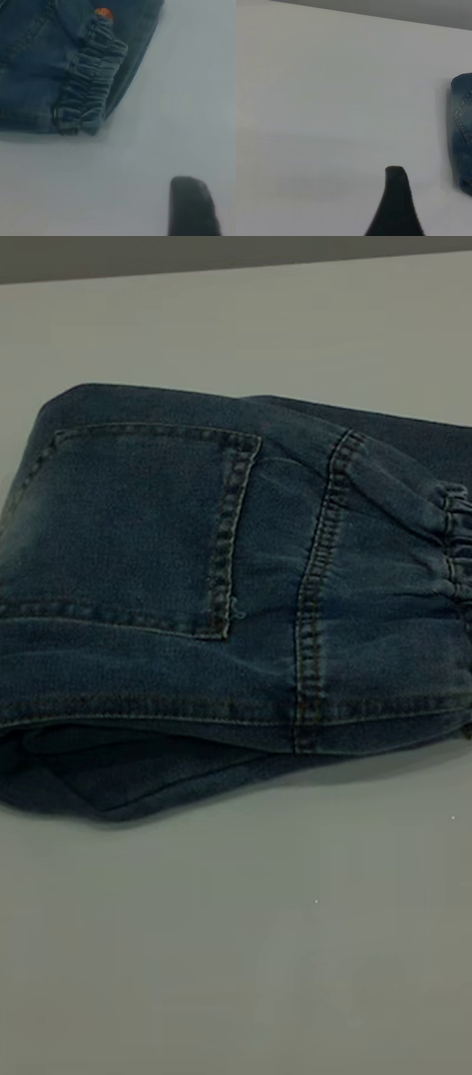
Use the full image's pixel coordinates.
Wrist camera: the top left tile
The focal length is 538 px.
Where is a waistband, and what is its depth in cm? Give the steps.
Position in the image: (88, 84)
Opposite edges: (69, 67), (112, 83)
Span in pixels = sqrt((112 - 69)^2 + (83 - 67)^2) = 46 px
Actual span ≈ 4.4 cm
Distance from the camera = focal length * actual span / span in pixels = 538 * 4.4 / 46 = 51.5 cm
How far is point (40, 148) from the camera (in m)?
0.494
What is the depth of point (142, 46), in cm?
55.4
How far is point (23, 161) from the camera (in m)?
0.487
